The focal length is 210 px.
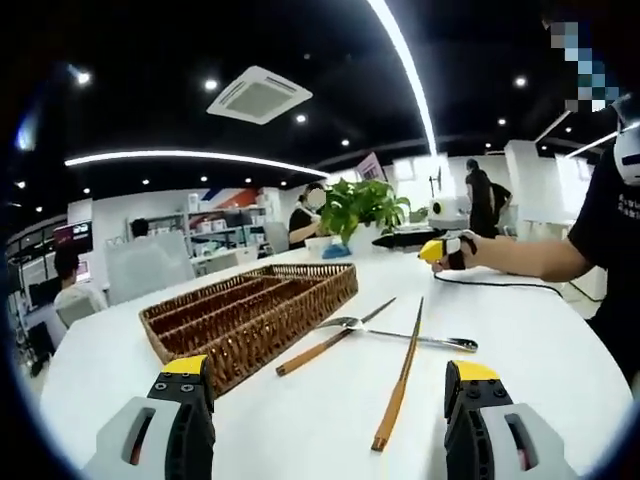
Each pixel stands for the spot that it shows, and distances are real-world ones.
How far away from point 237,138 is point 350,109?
186.0 centimetres

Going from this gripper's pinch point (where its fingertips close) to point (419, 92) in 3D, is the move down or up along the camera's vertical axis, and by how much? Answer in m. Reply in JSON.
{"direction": "up", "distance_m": 2.017}

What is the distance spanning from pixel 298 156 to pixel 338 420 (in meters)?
4.125

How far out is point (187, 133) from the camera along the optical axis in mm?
2264

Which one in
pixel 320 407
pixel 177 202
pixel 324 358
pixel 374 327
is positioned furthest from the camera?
pixel 177 202

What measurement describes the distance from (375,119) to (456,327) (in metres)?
3.024

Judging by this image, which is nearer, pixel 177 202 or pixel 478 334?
pixel 478 334

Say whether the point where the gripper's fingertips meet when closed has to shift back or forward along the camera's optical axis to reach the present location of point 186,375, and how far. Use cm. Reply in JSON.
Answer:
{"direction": "back", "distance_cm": 5.6}

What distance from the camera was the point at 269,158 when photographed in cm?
365.6

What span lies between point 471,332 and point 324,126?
311.0cm

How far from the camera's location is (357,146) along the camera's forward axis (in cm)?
328.6

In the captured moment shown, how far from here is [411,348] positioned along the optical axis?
0.206 m

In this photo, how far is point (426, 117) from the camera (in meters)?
2.261

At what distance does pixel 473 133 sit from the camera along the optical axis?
240.6 centimetres

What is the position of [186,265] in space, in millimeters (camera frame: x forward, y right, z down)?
(813, -669, 32)

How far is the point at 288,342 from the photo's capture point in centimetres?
22.3

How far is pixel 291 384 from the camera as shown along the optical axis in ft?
0.505

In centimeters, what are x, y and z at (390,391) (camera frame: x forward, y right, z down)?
(14.3, 4.8, 10.8)

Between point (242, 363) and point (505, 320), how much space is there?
365 mm

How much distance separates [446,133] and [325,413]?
3.764 meters

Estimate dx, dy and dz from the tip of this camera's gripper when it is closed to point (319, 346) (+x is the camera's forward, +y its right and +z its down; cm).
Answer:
(8.7, -1.0, 4.3)

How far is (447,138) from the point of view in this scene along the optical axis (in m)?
2.748

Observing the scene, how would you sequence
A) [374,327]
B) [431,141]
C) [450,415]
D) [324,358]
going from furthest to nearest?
[431,141] > [374,327] > [324,358] > [450,415]

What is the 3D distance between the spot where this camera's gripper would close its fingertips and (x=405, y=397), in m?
0.085

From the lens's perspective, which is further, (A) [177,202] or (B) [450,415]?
(A) [177,202]

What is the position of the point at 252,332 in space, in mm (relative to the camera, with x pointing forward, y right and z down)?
(182, -74, 70)
